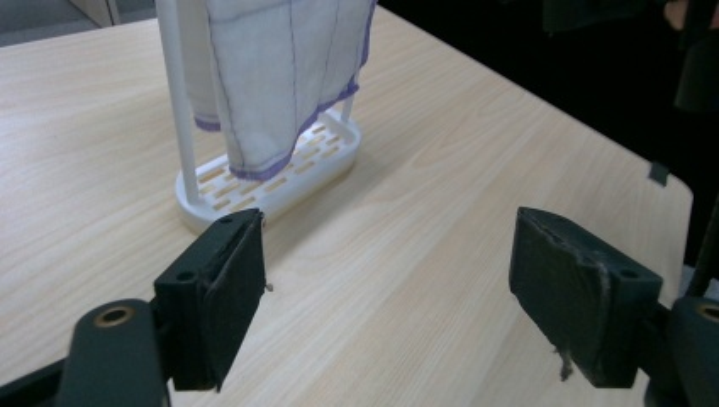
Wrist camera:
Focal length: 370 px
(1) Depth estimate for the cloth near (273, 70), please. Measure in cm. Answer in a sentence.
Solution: The distance from the camera to the cloth near (273, 70) is 19 cm.
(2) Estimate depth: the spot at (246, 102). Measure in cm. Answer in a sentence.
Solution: The spot at (246, 102) has a depth from the camera of 19 cm.
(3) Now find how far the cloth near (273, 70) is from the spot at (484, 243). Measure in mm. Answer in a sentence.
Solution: From the spot at (484, 243) to the cloth near (273, 70) it is 223 mm.
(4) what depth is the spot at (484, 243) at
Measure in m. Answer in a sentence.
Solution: Relative to the camera, the spot at (484, 243) sits at a depth of 0.32 m.
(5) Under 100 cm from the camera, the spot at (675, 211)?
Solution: yes
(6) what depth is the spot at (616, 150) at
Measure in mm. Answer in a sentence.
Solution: In camera coordinates, the spot at (616, 150) has a depth of 468 mm.
